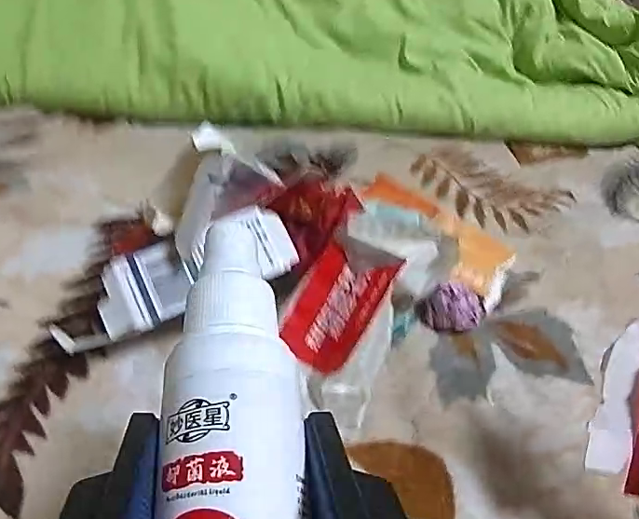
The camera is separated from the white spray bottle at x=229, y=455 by 0.10 m.
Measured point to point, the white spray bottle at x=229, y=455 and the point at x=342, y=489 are 0.02 m apart.
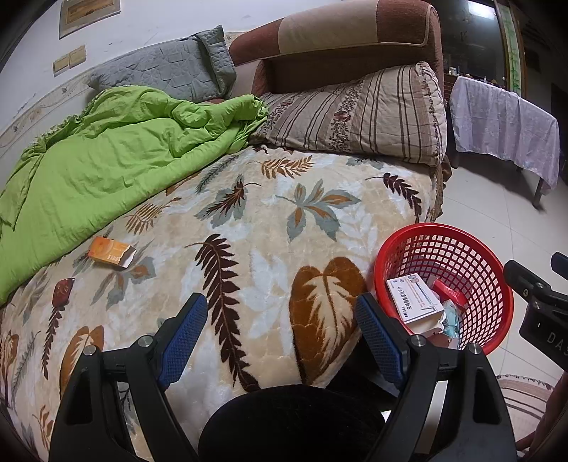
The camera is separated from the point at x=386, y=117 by 0.43 m.
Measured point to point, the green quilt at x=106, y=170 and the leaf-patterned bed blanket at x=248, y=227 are 0.55 m apart.
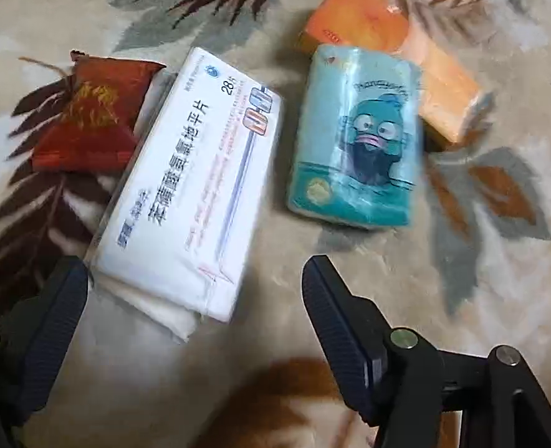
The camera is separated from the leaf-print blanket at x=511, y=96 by 0.23 m.
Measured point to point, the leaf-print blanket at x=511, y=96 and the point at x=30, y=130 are 0.31 m apart.
